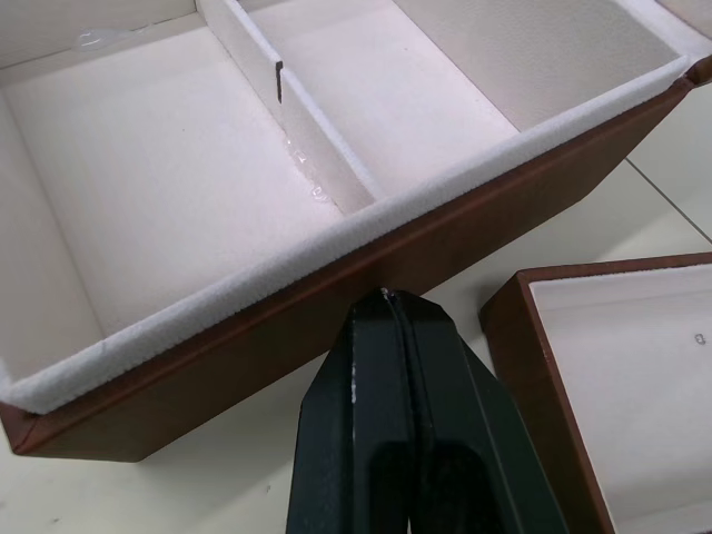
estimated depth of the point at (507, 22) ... 6.0 inches
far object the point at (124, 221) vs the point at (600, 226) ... the point at (600, 226)
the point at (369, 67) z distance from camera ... 6.7 inches
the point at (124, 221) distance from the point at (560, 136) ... 4.8 inches
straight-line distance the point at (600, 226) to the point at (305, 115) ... 4.4 inches
